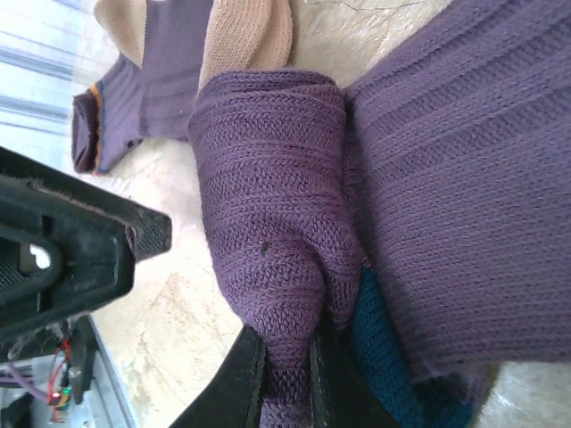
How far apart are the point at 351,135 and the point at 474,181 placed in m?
0.037

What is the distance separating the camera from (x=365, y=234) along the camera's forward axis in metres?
0.099

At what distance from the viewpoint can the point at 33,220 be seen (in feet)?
0.303

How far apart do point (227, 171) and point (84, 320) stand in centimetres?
34.2

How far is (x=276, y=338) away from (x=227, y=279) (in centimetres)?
1.9

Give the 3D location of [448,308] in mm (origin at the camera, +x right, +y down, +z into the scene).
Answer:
(38, 22, 80)

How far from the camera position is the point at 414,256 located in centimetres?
8.7

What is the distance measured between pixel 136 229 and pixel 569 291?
142 mm

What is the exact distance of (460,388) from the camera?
8.1 cm

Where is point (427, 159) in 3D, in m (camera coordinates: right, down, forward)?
(0.036, -0.013, 0.086)

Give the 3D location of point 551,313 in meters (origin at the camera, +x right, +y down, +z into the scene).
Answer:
(0.052, 0.020, 0.067)

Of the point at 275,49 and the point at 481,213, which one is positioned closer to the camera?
the point at 481,213

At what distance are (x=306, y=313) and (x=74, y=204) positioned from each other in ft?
0.227

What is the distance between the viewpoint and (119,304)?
0.280 metres

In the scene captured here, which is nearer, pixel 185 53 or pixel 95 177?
pixel 185 53

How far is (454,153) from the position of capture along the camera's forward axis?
8.2 cm

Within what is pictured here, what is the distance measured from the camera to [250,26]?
0.400 ft

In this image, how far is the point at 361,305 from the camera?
0.292ft

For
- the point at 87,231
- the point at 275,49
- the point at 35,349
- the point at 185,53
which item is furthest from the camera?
the point at 35,349

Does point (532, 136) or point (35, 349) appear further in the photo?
point (35, 349)

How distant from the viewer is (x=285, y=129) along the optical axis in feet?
0.286

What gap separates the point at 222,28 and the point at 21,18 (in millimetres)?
599

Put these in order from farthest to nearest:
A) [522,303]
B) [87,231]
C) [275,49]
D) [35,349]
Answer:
[35,349] → [275,49] → [87,231] → [522,303]
